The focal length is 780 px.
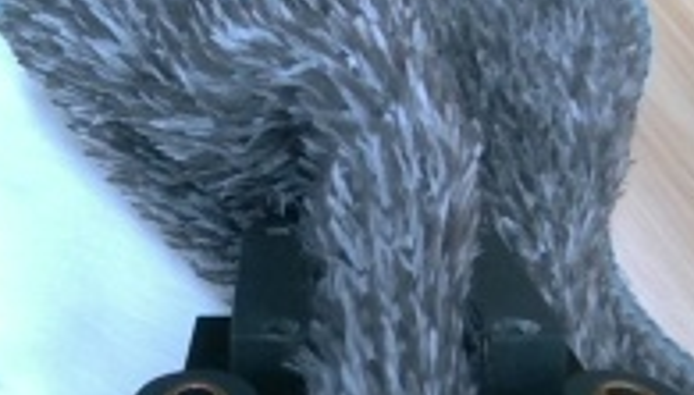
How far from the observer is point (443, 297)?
8.2 cm

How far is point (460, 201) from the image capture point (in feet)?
0.292

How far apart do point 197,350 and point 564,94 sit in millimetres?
93

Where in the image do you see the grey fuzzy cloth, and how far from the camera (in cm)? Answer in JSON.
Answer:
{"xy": [350, 126], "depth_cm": 9.2}

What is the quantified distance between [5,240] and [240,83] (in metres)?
0.054

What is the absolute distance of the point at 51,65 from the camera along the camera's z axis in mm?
114

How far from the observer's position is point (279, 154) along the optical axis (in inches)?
3.99

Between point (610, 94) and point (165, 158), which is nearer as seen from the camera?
point (165, 158)

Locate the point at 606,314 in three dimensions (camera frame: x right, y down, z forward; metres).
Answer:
(0.042, 0.019, 0.129)

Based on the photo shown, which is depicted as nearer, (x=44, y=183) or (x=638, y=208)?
(x=44, y=183)

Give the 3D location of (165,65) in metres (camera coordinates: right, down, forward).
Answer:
(-0.026, -0.018, 0.108)

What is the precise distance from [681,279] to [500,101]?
0.304 ft

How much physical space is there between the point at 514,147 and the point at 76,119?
0.074m

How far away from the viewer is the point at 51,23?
0.113m

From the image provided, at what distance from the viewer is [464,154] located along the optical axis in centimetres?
9.3

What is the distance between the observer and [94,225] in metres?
0.112

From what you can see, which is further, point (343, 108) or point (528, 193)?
point (528, 193)

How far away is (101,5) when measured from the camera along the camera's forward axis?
0.368 feet
